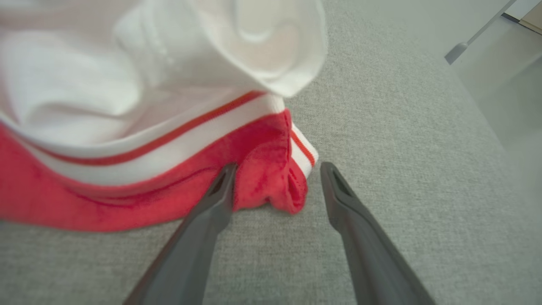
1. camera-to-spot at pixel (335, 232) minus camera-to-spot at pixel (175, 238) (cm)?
Around 3.5 centimeters deeper.
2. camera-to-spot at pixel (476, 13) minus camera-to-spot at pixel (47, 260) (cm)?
Around 52.2 centimeters deeper.
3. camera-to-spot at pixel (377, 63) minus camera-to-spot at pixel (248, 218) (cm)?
Around 9.0 centimeters deeper.
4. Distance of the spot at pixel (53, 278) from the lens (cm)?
About 6.6 centimeters.
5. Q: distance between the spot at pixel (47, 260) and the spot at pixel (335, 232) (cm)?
I'd say 11.3 centimeters.
